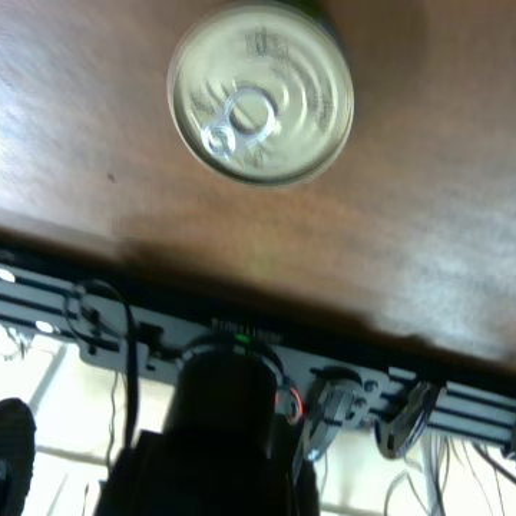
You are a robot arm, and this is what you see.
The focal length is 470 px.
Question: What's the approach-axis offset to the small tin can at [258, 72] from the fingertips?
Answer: Approximately 4.9 in

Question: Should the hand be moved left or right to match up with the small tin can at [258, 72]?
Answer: Left

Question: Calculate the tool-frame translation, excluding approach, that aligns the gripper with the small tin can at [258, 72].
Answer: 0.5 in to the left, 2.3 in up

